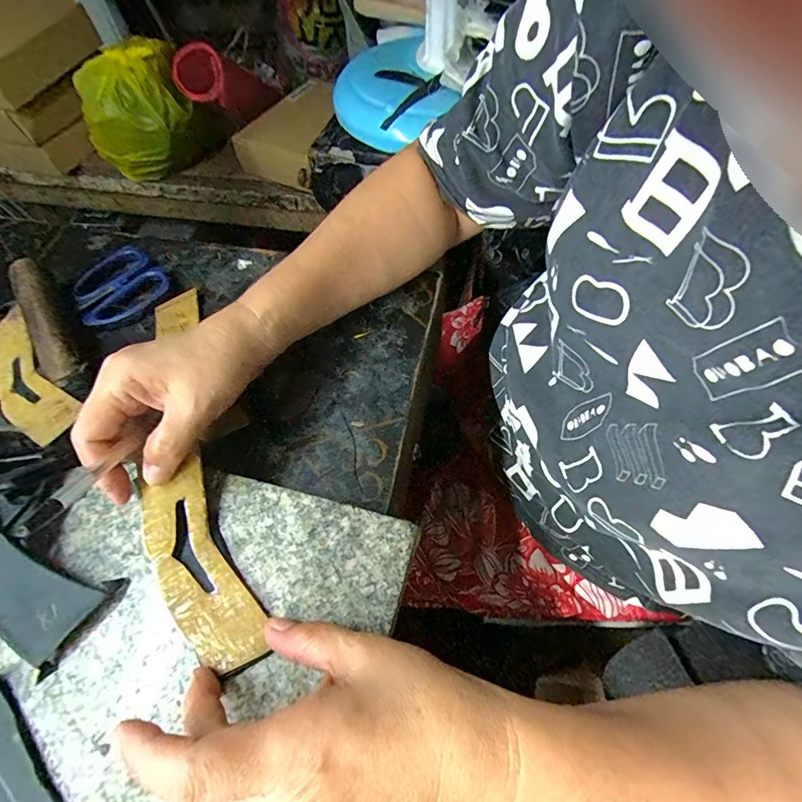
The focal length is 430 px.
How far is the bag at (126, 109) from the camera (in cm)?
86.8
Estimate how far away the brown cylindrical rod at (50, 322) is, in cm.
33.9
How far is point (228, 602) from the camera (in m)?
0.234
